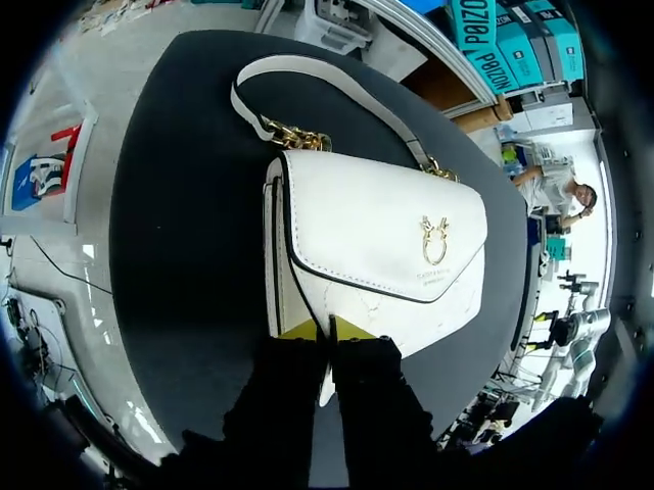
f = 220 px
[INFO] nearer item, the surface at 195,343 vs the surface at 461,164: The surface at 195,343
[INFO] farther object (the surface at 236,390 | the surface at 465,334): The surface at 465,334
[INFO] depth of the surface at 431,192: 131 mm
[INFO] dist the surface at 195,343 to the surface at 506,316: 750 mm
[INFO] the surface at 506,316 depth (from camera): 466 mm
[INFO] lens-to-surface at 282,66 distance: 125 mm
